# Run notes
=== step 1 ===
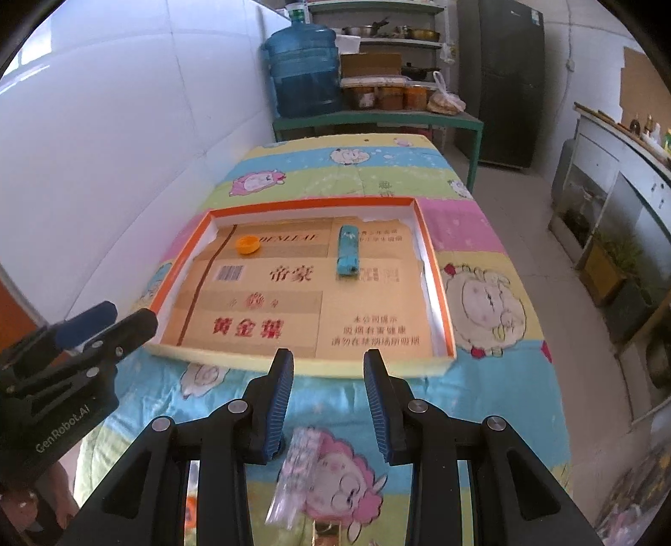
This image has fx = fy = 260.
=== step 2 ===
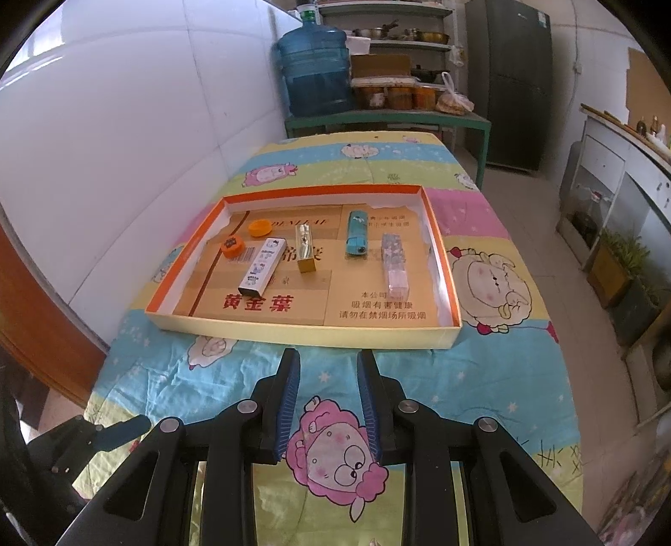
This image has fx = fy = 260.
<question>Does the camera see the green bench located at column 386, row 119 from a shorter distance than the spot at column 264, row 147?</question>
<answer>No</answer>
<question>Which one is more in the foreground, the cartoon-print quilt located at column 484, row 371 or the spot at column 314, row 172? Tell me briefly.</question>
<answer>Going with the cartoon-print quilt located at column 484, row 371.</answer>
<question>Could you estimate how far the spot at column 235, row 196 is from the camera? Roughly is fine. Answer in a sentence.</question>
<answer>Its depth is about 38 cm.</answer>
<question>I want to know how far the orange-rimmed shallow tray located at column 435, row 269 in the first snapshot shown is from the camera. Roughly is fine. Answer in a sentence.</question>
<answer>It's 24 cm away.</answer>
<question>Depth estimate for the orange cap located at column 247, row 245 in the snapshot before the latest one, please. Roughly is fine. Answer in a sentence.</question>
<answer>Its depth is about 32 cm.</answer>
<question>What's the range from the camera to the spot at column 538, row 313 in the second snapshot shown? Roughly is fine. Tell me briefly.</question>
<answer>Roughly 21 cm from the viewpoint.</answer>
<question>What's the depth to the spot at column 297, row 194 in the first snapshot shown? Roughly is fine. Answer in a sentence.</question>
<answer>That's 42 cm.</answer>
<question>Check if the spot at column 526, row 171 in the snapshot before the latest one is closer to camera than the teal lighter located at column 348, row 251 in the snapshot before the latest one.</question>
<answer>No</answer>
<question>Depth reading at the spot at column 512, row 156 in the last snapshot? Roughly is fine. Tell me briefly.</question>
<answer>About 157 cm.</answer>
